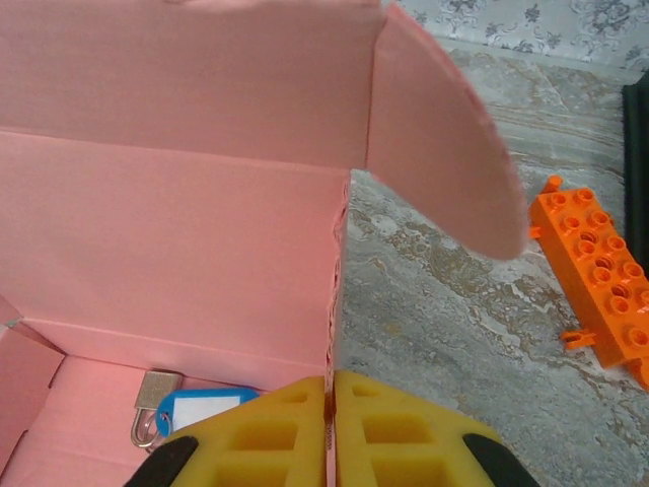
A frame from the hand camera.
The left/right displacement of the small metal padlock relative to the tool tip is 7.8 centimetres to the left.
The left/right displacement of the blue key tag relative to the tool tip is 6.3 centimetres to the left.
The left/right displacement of the orange toy brick relative to the tool tip is 13.7 centimetres to the right.
Only counting the approach direction, the blue key tag is forward of the fingertip plane by 5.7 centimetres.
The gripper's remaining advance to be level with the orange toy brick is 9.6 centimetres.
